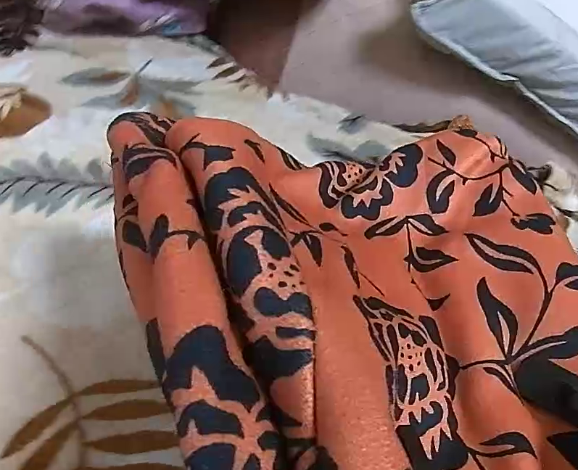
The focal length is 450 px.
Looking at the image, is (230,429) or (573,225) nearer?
(230,429)

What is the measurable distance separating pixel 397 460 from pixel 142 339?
18.6cm

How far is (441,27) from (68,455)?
591 mm

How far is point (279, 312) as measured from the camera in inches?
3.52

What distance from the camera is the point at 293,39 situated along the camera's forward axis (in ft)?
1.85

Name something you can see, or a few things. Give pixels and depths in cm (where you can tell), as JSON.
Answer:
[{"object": "orange garment", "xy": [360, 331]}, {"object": "grey pillow", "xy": [526, 48], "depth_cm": 53.4}]

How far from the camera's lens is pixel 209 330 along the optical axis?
0.283 feet

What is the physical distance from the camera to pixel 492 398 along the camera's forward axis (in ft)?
0.47

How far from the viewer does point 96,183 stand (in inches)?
12.10

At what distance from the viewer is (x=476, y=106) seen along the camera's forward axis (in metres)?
0.63

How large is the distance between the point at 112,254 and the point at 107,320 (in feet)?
0.17

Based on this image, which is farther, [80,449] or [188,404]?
[80,449]

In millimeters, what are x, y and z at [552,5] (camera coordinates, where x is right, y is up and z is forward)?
(565, 555, 781)

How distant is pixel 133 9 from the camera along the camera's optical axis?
0.44 metres

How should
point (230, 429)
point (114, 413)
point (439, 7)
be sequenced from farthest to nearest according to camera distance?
point (439, 7) → point (114, 413) → point (230, 429)

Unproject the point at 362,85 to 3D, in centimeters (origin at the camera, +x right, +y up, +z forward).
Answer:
(9.8, 21.3, 59.9)

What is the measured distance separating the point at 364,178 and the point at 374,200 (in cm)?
1.3

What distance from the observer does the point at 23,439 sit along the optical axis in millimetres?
157
